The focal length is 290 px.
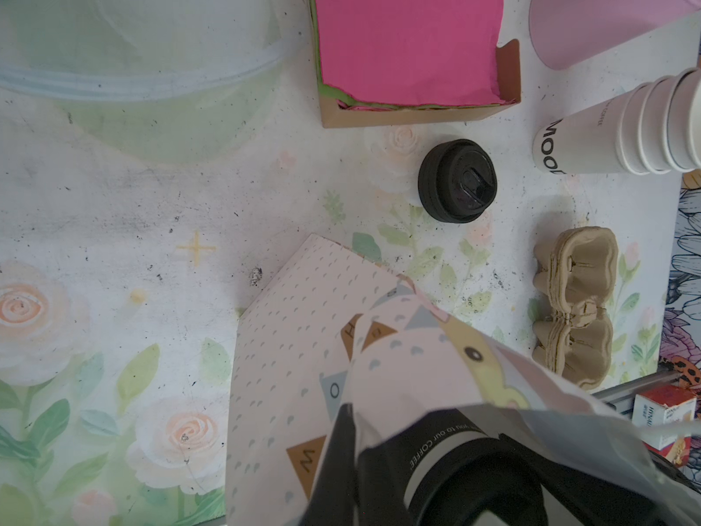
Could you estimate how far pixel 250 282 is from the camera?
11.85 inches

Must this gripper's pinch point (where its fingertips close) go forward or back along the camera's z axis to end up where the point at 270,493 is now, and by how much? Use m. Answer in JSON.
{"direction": "forward", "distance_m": 0.018}

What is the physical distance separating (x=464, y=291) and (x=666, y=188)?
46.3cm

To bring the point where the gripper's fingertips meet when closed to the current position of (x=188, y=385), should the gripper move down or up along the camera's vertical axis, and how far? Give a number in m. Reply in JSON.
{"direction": "down", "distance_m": 0.064}

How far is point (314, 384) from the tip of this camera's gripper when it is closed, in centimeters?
4.5

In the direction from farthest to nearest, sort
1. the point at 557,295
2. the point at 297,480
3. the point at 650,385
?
the point at 650,385, the point at 557,295, the point at 297,480

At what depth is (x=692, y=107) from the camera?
0.247 meters

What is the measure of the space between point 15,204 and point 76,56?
119 mm

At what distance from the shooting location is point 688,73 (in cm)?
25.6

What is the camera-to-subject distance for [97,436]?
277 millimetres

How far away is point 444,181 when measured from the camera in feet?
1.045

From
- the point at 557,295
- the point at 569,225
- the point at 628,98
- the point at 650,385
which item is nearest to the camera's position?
the point at 628,98

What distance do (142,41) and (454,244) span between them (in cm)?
36.6

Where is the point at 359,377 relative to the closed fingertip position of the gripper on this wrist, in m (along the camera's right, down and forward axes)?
(0.000, -0.013, 0.002)

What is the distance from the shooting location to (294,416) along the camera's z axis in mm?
132

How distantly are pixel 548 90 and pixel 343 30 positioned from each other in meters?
0.315

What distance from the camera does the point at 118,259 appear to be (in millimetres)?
263

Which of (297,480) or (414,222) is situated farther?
(414,222)

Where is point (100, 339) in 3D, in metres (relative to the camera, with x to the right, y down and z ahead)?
(-0.219, 0.062, 0.267)

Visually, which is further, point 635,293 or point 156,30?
point 635,293

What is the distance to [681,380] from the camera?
0.601m

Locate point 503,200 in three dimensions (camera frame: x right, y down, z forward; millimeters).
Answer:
(207, -80, 391)

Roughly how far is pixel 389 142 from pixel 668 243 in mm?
598

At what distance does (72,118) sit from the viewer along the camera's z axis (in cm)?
23.9

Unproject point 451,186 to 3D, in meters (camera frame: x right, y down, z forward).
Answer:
(0.111, -0.079, 0.318)

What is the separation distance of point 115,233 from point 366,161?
243 mm

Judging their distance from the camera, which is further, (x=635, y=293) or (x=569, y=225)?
(x=635, y=293)
